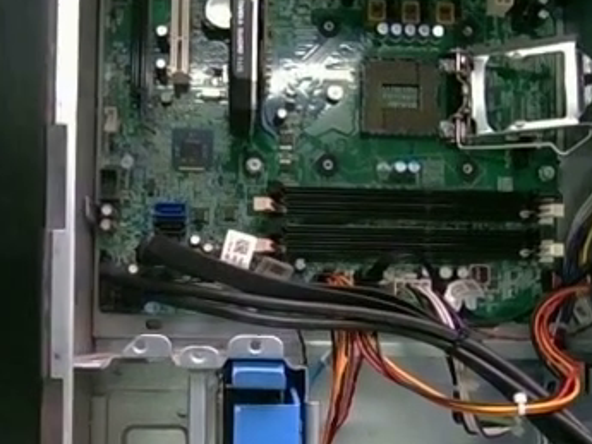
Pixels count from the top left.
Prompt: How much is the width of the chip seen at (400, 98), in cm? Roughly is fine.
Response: 4 cm, roughly.

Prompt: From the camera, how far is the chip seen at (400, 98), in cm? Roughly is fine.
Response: 36 cm or so.

